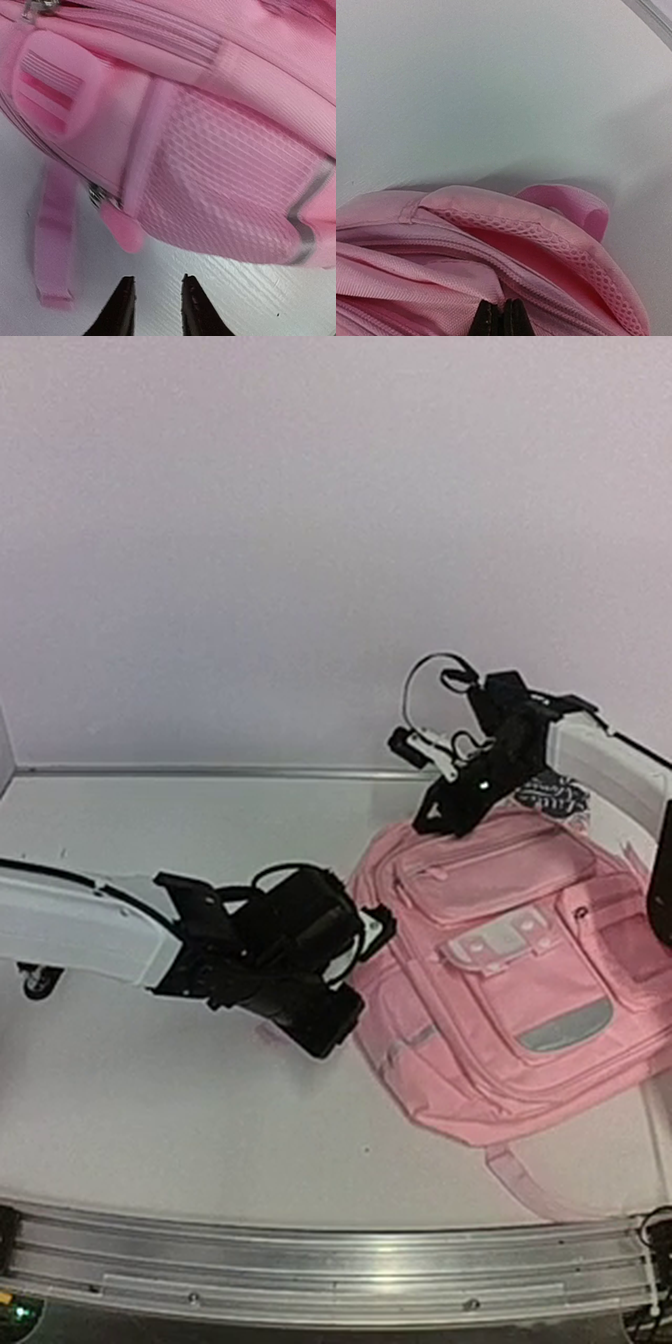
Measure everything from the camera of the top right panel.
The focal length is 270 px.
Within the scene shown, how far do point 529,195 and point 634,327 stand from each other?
4.13 inches

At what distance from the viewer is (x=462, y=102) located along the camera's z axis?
204 millimetres

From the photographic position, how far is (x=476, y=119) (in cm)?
19.9

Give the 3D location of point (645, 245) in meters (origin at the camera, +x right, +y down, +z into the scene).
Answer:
(0.100, 0.054, 0.170)

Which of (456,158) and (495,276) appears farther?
(456,158)

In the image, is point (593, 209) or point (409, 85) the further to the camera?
point (409, 85)

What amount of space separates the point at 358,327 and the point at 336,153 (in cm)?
16.5

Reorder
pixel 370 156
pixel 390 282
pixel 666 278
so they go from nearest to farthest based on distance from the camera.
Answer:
1. pixel 390 282
2. pixel 666 278
3. pixel 370 156

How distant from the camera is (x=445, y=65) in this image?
0.700 feet

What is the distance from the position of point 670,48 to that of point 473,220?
23.3 cm

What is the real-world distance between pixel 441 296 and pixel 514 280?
0.03 meters

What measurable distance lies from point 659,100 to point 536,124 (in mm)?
105

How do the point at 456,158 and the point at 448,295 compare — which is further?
the point at 456,158

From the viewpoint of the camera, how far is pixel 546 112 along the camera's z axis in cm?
19.7

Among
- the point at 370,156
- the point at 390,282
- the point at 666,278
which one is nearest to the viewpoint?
the point at 390,282

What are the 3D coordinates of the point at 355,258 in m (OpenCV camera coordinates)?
(-0.058, 0.035, 0.092)

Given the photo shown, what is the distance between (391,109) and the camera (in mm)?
208

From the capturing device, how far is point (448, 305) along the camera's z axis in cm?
8.8

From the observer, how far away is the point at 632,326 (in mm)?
104

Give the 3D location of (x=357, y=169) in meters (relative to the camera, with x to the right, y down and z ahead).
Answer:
(-0.118, 0.001, 0.198)

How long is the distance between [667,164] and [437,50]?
21.0cm

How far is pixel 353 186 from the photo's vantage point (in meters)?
0.20

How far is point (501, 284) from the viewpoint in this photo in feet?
0.32
